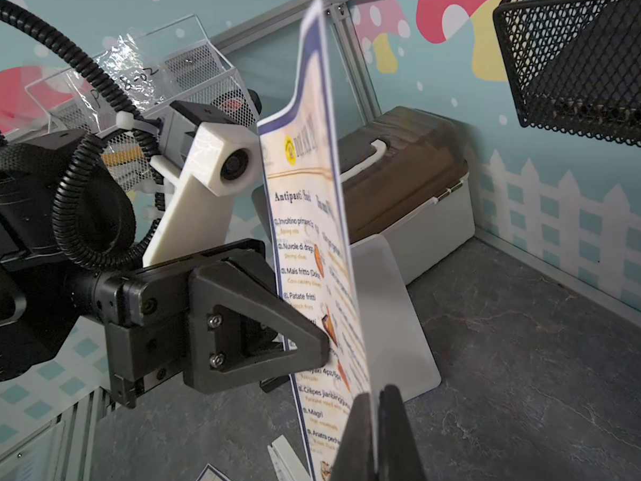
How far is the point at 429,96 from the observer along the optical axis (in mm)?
595

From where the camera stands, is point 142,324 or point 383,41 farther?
point 383,41

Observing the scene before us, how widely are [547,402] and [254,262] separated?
388 millimetres

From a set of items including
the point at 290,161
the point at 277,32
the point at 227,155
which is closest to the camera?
the point at 290,161

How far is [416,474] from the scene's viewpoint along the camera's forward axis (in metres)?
0.07

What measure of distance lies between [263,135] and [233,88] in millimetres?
404

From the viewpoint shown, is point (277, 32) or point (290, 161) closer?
point (290, 161)

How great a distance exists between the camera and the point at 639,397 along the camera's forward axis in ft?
1.16

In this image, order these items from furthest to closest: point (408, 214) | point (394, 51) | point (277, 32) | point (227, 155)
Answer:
point (277, 32), point (394, 51), point (408, 214), point (227, 155)

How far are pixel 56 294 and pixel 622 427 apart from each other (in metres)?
0.52

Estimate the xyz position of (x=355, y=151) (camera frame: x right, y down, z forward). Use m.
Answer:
(0.060, -0.135, 0.569)

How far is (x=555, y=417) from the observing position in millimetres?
382

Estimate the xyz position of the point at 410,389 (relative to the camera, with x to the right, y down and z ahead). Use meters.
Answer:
(0.121, 0.181, 0.470)

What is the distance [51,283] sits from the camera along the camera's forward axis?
0.825 feet

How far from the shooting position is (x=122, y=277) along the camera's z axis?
19.9 cm

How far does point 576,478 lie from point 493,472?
80mm

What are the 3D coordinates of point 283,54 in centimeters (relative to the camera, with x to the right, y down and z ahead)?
(-6.6, -32.8, 67.5)

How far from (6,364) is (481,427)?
0.44 m

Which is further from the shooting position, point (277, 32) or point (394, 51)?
point (277, 32)

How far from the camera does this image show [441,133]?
51.5cm

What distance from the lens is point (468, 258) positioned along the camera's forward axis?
60.3 centimetres

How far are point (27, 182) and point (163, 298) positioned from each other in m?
0.09

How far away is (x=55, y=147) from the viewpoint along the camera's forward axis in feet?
0.70
